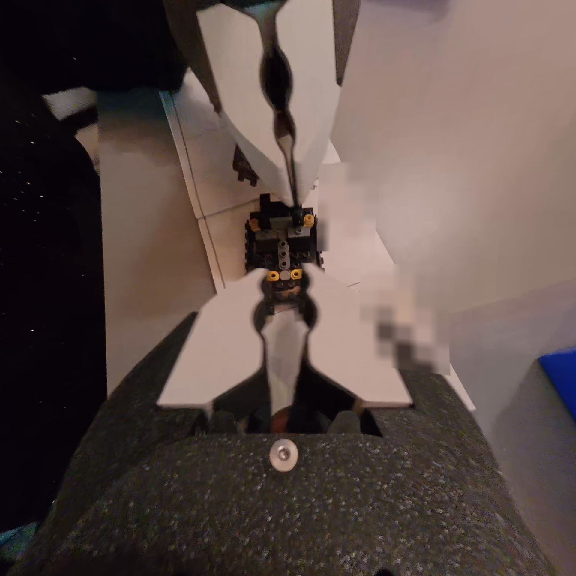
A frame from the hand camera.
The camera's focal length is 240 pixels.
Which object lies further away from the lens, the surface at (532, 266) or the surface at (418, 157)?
The surface at (418, 157)
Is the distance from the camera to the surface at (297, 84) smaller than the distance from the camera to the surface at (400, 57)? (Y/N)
Y
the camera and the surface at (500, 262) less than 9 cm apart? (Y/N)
N
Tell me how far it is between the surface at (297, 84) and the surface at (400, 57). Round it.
21 cm
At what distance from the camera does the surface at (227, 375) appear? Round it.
7 cm
